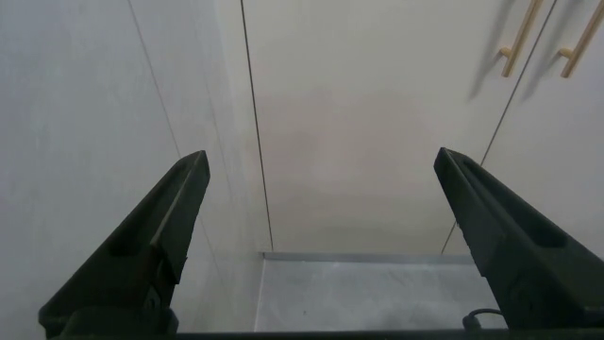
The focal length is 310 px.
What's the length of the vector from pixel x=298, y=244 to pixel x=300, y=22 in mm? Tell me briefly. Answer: Looks like 474 millimetres.
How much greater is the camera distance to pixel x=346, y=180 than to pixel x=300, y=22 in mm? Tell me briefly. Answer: That's about 173 millimetres.
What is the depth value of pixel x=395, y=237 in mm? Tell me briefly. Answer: About 677 millimetres.
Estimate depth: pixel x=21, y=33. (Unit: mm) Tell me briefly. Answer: Maybe 132 millimetres.
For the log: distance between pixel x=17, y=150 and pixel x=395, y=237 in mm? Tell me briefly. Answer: About 657 millimetres.
